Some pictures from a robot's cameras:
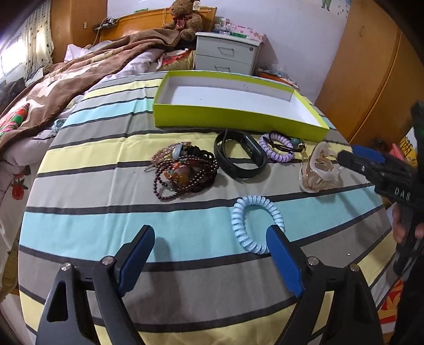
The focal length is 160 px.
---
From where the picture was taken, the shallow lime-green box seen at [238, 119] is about 198mm away.
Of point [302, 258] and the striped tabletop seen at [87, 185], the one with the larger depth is the striped tabletop seen at [87, 185].
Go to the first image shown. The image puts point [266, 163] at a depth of 186mm.
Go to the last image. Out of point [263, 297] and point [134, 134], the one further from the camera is point [134, 134].
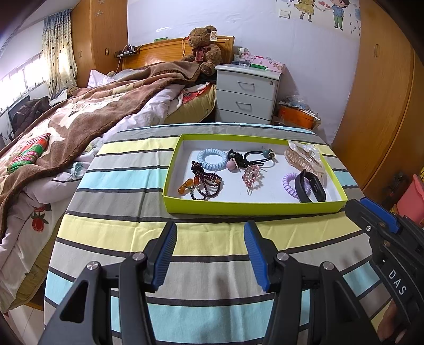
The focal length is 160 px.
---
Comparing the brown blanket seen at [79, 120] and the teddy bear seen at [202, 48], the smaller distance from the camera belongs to the brown blanket.
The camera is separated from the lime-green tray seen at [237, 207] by 191mm.
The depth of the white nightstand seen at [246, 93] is 885mm.
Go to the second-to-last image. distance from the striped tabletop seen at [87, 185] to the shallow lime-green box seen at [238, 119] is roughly 197mm
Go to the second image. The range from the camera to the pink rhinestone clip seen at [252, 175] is 257mm.
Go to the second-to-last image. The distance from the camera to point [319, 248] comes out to 130mm.
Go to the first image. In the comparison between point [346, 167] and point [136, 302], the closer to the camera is point [136, 302].
